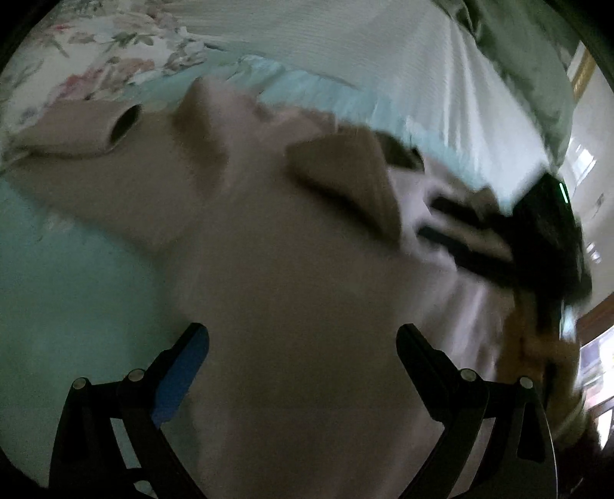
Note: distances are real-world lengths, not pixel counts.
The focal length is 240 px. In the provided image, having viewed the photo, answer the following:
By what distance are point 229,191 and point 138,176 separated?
84mm

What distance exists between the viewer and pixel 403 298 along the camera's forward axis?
0.614 feet

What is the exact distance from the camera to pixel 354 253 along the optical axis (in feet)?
0.627

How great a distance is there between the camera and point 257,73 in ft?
0.914

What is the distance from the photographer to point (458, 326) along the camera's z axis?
19.8 cm

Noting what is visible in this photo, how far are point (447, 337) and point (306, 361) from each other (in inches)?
5.63

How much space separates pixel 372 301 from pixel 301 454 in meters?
0.121

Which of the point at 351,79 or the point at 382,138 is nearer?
the point at 382,138

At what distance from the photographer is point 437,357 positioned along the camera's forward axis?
75 millimetres

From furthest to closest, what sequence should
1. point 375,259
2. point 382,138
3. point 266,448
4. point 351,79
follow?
point 351,79 → point 382,138 → point 375,259 → point 266,448

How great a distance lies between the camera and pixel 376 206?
0.615ft

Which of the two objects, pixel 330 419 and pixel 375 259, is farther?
pixel 375 259

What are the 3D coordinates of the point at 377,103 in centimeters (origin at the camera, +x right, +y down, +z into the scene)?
(13.7, -28.3, 35.0)

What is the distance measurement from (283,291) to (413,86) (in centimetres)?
47.3

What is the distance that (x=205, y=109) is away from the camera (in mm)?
165

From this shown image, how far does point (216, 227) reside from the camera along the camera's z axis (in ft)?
0.534

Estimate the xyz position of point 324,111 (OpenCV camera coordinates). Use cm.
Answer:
(3.1, -20.7, 28.8)

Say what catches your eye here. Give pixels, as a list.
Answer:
- floral pillow [96, 58]
- turquoise bed sheet [77, 276]
